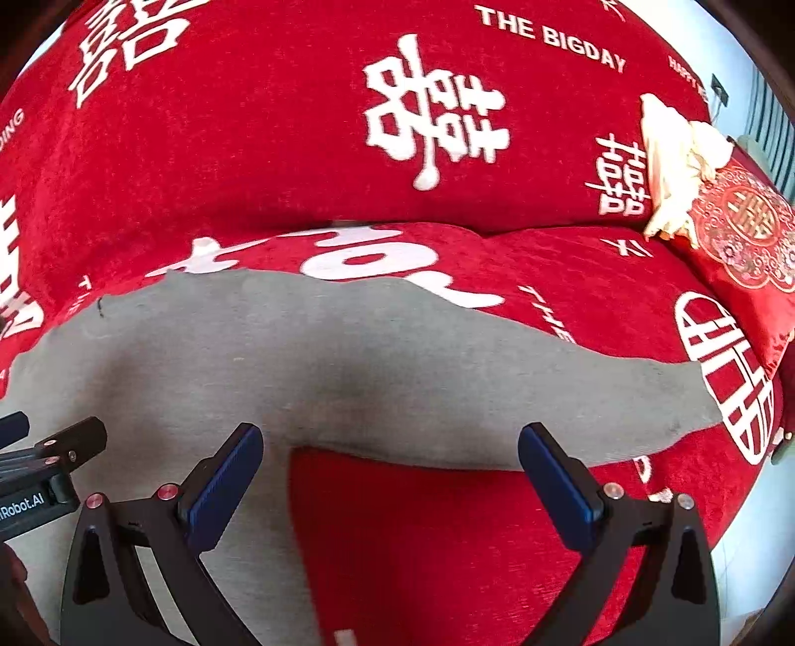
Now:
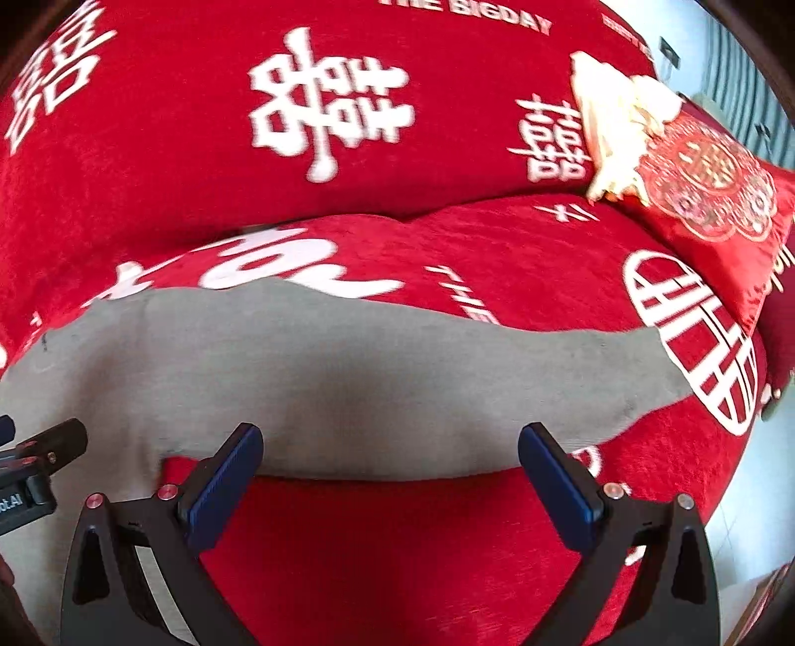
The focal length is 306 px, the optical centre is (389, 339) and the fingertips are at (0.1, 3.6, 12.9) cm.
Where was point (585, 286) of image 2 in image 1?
[644, 319]
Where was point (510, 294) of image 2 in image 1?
[585, 319]
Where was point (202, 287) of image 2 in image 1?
[304, 274]
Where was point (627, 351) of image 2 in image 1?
[676, 380]
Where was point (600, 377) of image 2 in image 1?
[657, 399]
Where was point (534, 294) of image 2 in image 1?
[605, 322]
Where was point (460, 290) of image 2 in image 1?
[547, 311]
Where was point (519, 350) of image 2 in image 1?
[594, 370]
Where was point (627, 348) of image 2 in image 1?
[676, 378]
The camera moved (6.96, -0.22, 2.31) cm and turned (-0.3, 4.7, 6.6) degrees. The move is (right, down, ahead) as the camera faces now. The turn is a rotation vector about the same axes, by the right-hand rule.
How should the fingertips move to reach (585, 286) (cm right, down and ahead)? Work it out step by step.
Same point in image 1: (644, 319)
Lens distortion: too large to triangulate
Depth ~ 26.3 cm
Right of the camera ~ 19.9 cm
Down from the camera ~ -5.4 cm
From the fingertips = (right, down, depth) - fingertips = (19.9, -5.4, 26.3) - (0.1, 3.6, 12.9) = (19.8, -9.0, 13.4) cm
If I closed now, would that point be between the fingertips? no
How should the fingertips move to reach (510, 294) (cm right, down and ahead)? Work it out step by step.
Same point in image 1: (585, 319)
Lens distortion: too large to triangulate
Depth ~ 27.4 cm
Right of the camera ~ 11.5 cm
Down from the camera ~ -4.3 cm
From the fingertips = (right, down, depth) - fingertips = (11.5, -4.3, 27.4) - (0.1, 3.6, 12.9) = (11.4, -7.9, 14.5) cm
If I closed now, would that point be between the fingertips? no
